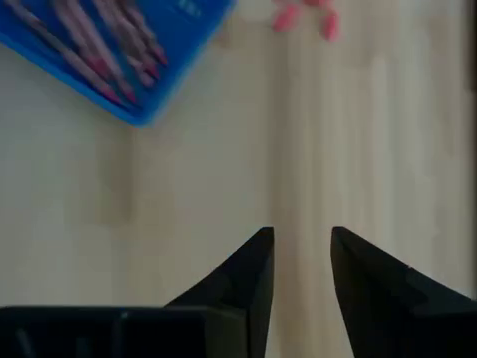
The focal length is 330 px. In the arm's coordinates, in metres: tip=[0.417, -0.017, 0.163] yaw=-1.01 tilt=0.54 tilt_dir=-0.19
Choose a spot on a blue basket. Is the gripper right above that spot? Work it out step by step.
Blue basket: pixel (185, 20)
Where the gripper would land: (208, 209)
Error right in the picture ≈ -0.021 m
Error up in the picture ≈ 0.148 m
Picture right, in the arm's axes = (cos(yaw), sin(yaw)) = (cos(-1.01), sin(-1.01)) = (0.532, -0.847)
Picture up, in the arm's axes = (-sin(yaw), cos(yaw)) = (0.847, 0.532)
Move = error right × picture right + error up × picture up = -0.021 × (0.532, -0.847) + 0.148 × (0.847, 0.532) = (0.114, 0.097) m
Target = tip + move = (0.417, -0.017) + (0.114, 0.097) = (0.531, 0.080) m
Distance to move = √(0.114² + 0.097²) = 0.150 m
Lined up (within 0.02 m)? 0.150 ≥ 0.02, so no
